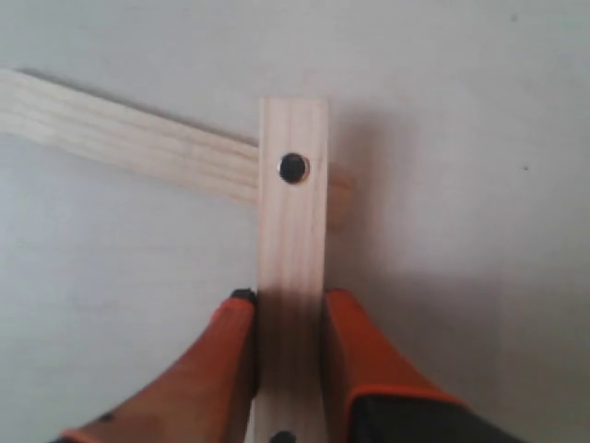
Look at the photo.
Is the end effector's horizontal position to the left of the plain stick at (x=130, y=138)? Yes or no?
Answer:
No.
To reach the plain stick at (x=130, y=138), which vertical direction in the picture must the holed wooden stick at (x=293, y=212) travel?
Answer:
Up.
I need the plain stick at (x=130, y=138) at the holed wooden stick at (x=293, y=212). Do I move it left or right in the picture?
Answer:
Right.
